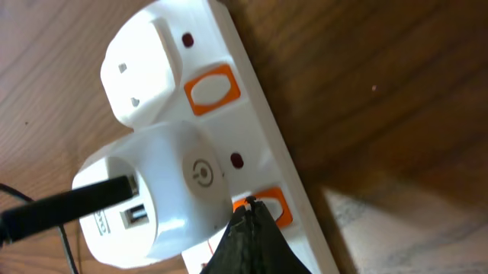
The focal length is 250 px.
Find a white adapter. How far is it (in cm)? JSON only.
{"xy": [139, 232], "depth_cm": 8.5}
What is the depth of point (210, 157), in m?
0.092
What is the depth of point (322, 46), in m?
0.105
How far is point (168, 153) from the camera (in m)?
0.081
